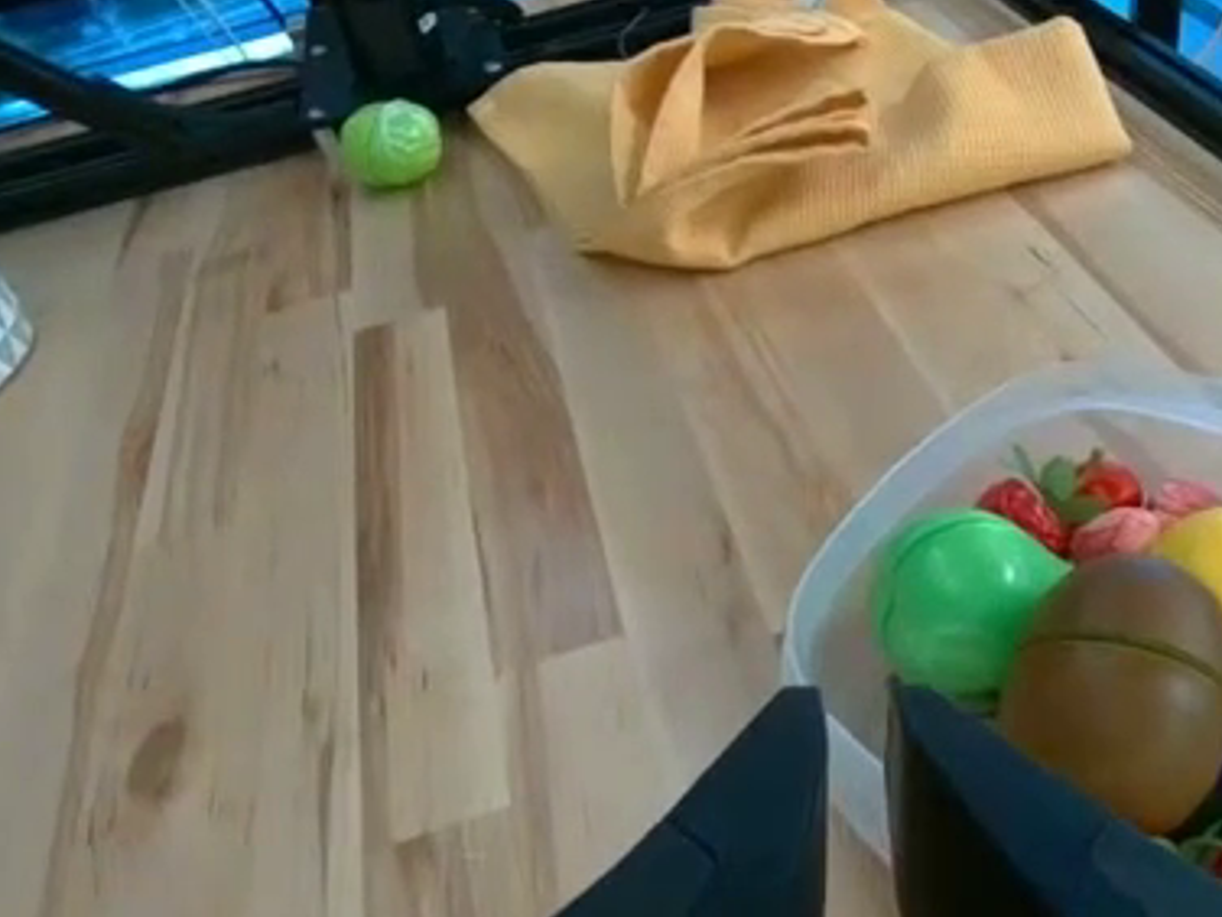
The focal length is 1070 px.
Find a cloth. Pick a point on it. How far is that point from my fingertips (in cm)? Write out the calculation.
Where the fingertips would meet: pixel (873, 737), depth ≈ 10.9 cm
Cloth: pixel (814, 108), depth ≈ 46.2 cm
Forward = object depth - fingertip depth = 46.2 - 10.9 = 35.3 cm
Right of the fingertips ≈ 0.8 cm
Down from the fingertips ≈ -21.4 cm
Straight-line distance = sqrt(forward^2 + right^2 + down^2) = sqrt(35.3^2 + 0.8^2 + (-21.4)^2) = 41.3 cm
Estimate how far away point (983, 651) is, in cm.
27.2
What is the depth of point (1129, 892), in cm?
6.4
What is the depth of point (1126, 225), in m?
0.464
